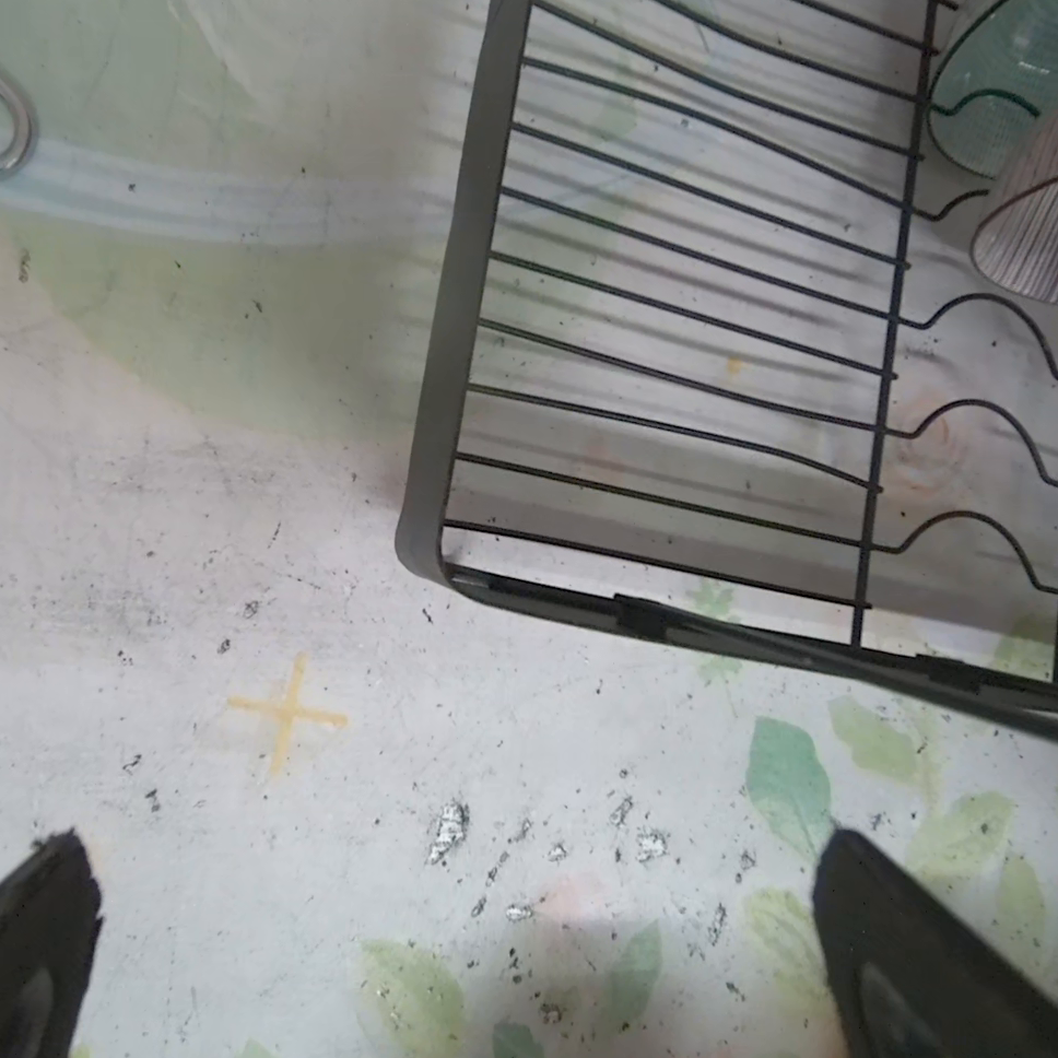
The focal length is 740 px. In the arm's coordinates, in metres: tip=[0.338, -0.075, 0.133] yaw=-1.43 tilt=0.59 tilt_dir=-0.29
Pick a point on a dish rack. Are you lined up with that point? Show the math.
Dish rack: pixel (759, 446)
Going straight down, the gripper lands at: (337, 681)
Gap right in the picture: about 0.140 m
Gap up in the picture: about 0.065 m
Picture right, in the arm's axes = (cos(yaw), sin(yaw)) = (cos(-1.43), sin(-1.43)) = (0.140, -0.990)
Picture up, in the arm's axes = (-sin(yaw), cos(yaw)) = (0.990, 0.140)
Move = gap right * picture right + gap up * picture up = 0.140 * (0.140, -0.990) + 0.065 * (0.990, 0.140) = (0.084, -0.130) m
Goal = tip + move = (0.338, -0.075) + (0.084, -0.130) = (0.422, -0.205) m
Length of the move = sqrt(0.084^2 + (-0.130)^2) = 0.155 m
Lined up (within 0.02 m)? 0.155 >= 0.02, so no
